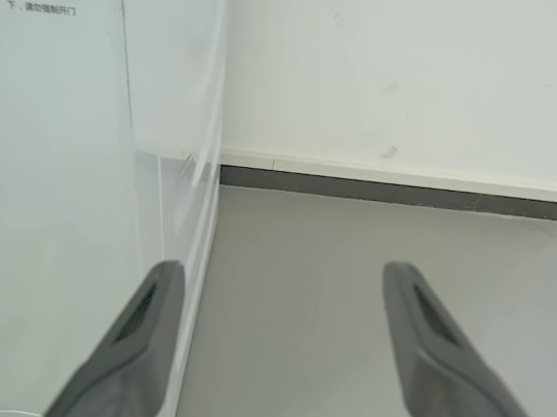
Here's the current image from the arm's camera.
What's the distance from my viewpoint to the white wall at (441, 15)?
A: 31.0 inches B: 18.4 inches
A
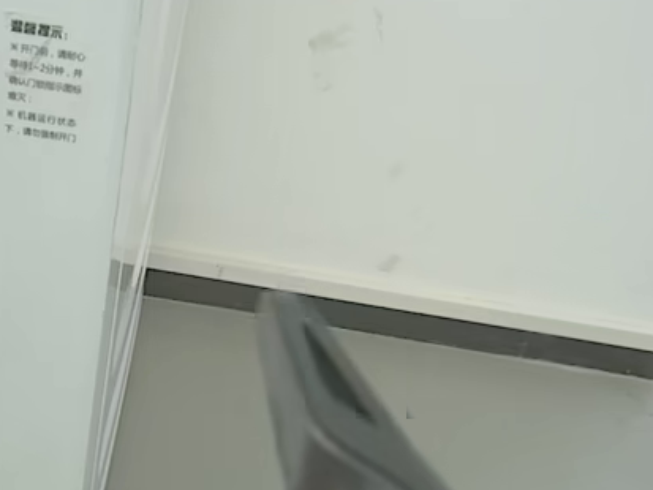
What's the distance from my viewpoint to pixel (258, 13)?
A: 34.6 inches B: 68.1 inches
A
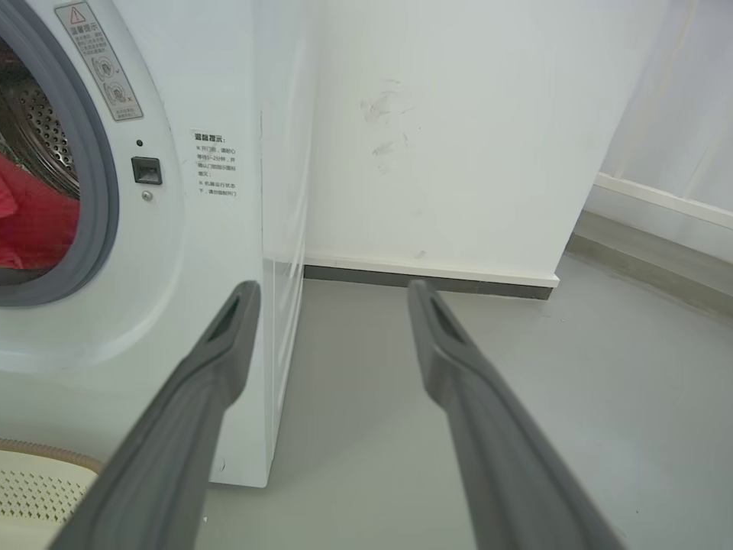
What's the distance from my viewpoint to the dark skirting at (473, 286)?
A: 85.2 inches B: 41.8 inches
B
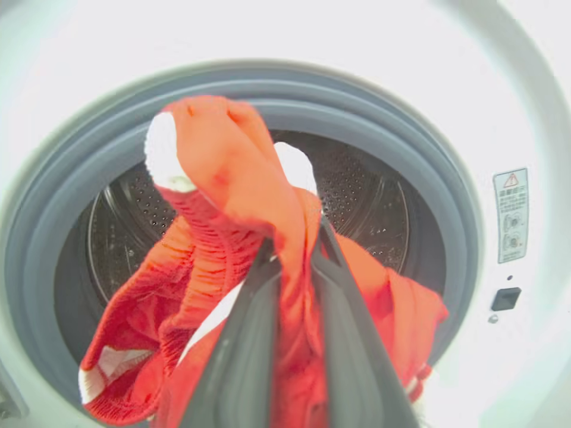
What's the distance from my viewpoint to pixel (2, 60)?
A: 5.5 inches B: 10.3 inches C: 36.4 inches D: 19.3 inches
A
